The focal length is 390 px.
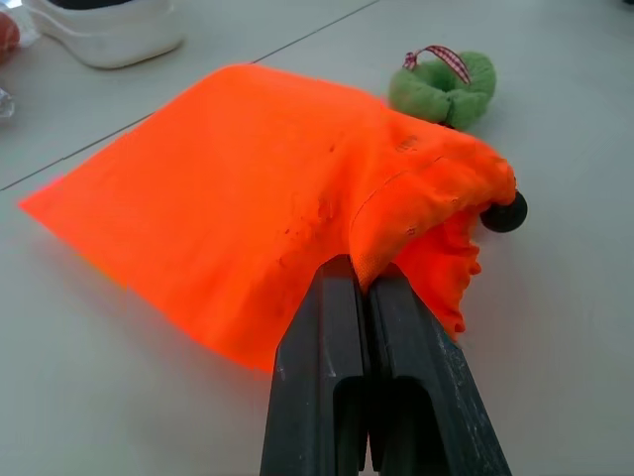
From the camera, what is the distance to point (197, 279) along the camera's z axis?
13.3 cm

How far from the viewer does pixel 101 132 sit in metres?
0.248

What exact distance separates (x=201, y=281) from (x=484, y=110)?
18.0 centimetres

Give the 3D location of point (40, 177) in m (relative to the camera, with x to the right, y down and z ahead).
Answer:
(-0.157, -0.035, 0.220)

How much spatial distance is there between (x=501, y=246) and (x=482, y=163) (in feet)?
0.180

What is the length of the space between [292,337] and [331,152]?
0.073 m

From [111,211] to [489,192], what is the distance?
0.480 ft

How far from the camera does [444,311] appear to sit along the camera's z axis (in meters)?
0.119

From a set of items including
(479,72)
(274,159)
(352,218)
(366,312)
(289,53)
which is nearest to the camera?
(366,312)

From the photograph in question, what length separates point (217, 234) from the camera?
137 millimetres

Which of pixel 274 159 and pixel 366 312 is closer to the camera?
pixel 366 312

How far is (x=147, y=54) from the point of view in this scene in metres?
0.314

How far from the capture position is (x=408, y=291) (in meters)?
0.076

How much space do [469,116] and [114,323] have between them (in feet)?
0.646

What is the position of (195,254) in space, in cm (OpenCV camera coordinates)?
(-4.2, 0.6, 13.7)

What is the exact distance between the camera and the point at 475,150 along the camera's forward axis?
0.369 feet

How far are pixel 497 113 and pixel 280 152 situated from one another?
151mm

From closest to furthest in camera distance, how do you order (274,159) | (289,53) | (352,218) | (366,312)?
(366,312), (352,218), (274,159), (289,53)

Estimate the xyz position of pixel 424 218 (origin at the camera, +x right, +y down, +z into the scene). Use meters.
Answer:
(0.025, -0.005, 0.092)

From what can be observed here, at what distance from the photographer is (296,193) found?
0.120 metres

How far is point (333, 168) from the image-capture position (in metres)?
0.117

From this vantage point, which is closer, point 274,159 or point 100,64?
point 274,159

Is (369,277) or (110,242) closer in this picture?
(369,277)
